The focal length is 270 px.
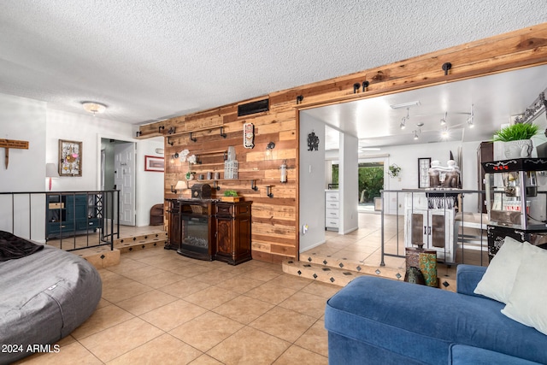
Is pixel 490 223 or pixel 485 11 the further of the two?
pixel 490 223

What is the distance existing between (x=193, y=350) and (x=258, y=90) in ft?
11.6

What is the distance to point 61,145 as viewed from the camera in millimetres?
5598

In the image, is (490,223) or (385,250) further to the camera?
(385,250)

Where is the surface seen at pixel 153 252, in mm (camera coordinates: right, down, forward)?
(-2265, 1322, 5109)

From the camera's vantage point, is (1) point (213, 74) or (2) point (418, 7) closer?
(2) point (418, 7)

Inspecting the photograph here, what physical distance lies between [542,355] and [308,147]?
3.60m

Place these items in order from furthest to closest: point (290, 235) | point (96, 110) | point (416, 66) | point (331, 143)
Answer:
point (331, 143)
point (96, 110)
point (290, 235)
point (416, 66)

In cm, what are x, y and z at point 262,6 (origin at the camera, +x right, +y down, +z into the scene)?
(-9, -148, 228)

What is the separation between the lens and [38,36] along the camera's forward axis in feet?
8.87

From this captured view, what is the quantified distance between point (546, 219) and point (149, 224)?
749 centimetres

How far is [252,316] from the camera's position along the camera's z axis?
260cm

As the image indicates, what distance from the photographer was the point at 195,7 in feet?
7.49

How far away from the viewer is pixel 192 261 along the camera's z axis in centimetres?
446

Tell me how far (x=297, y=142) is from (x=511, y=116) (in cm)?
407

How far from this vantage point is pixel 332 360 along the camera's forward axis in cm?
171

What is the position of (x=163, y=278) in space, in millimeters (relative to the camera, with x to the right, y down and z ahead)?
(-1491, 1300, 3678)

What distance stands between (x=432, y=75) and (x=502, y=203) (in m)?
1.57

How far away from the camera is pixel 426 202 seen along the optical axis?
3582 millimetres

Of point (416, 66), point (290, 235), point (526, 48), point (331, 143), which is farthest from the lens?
point (331, 143)

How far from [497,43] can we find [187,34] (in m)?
3.13

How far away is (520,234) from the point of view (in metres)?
2.44

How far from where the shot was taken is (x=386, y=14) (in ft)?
7.81
